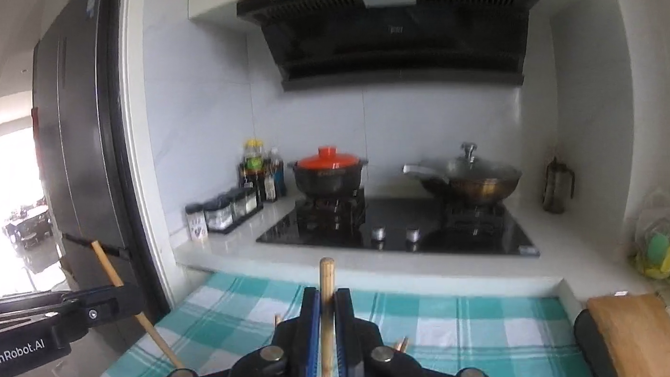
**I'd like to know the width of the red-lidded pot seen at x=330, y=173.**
20.5 centimetres

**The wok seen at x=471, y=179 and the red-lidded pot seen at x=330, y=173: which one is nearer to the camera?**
the wok

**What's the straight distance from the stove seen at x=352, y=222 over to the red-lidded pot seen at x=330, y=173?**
15.9 centimetres

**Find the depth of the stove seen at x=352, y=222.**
86.7 centimetres

